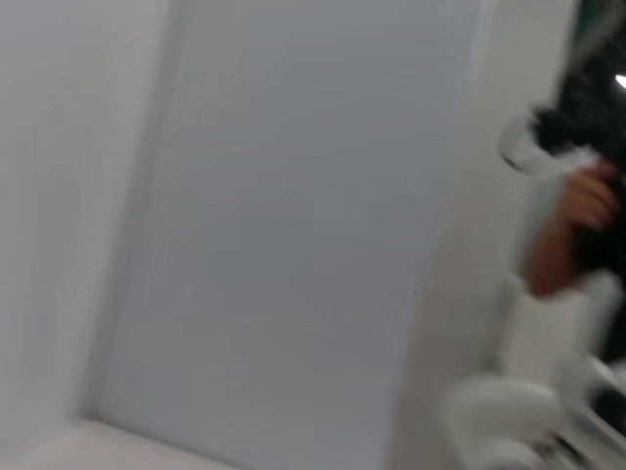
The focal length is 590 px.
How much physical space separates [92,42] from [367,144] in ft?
1.093

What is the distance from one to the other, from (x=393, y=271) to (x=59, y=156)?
39.9 cm

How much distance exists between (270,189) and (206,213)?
89 mm

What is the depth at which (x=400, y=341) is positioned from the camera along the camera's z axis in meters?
0.735

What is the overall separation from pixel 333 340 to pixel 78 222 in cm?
33.0

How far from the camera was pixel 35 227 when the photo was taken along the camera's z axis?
0.567 m

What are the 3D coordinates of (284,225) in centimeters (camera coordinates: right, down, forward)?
(-2.8, -1.5, 75.8)

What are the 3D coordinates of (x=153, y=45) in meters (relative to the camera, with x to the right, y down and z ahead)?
(-0.179, -0.224, 0.699)

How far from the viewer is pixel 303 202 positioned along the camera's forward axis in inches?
29.69

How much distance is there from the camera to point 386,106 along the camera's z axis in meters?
0.740

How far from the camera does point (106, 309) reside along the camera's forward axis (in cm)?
74.4

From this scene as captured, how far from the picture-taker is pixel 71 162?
1.959ft

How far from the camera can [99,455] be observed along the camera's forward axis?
0.714 meters

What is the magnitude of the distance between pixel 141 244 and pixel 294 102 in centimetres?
27.0

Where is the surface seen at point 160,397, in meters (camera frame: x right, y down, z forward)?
(-0.189, 0.207, 0.778)

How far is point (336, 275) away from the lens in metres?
0.747

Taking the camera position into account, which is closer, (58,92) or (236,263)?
(58,92)

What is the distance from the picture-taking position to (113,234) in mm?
718

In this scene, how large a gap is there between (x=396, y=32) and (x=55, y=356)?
21.59 inches

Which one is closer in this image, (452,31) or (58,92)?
(58,92)

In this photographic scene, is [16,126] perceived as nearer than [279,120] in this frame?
Yes
